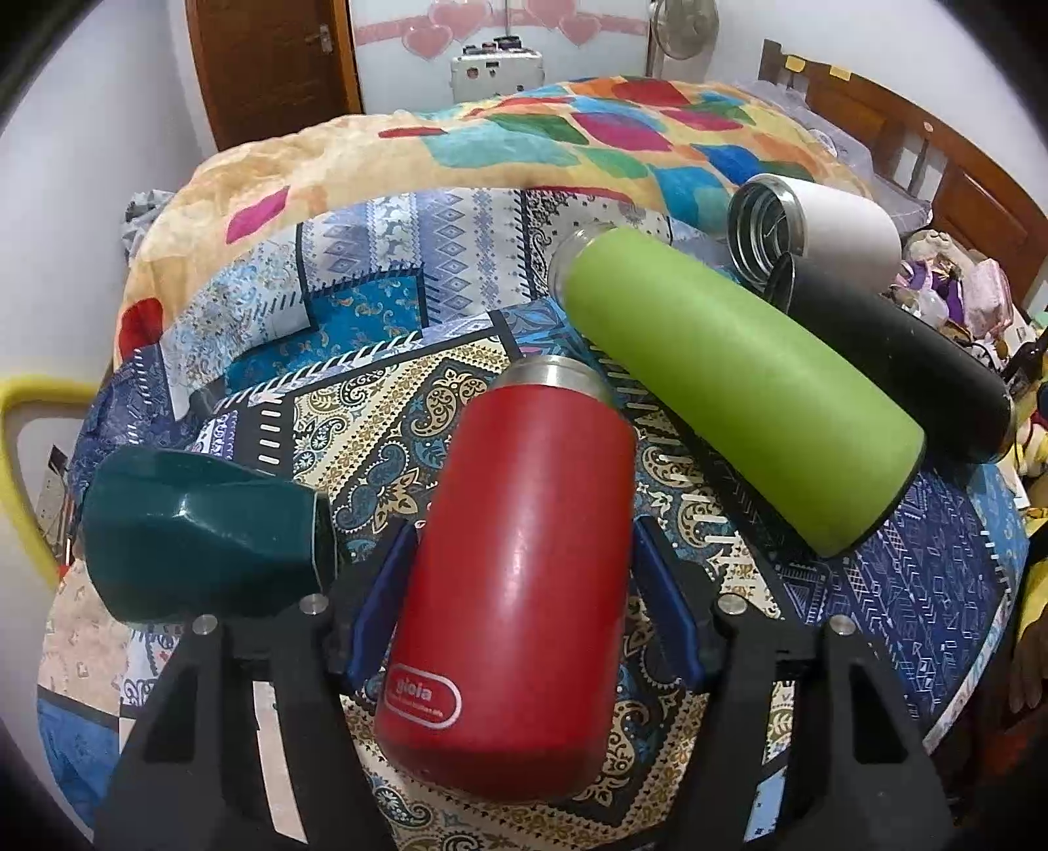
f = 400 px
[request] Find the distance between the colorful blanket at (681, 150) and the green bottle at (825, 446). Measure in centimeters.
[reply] approx. 66.3 centimetres
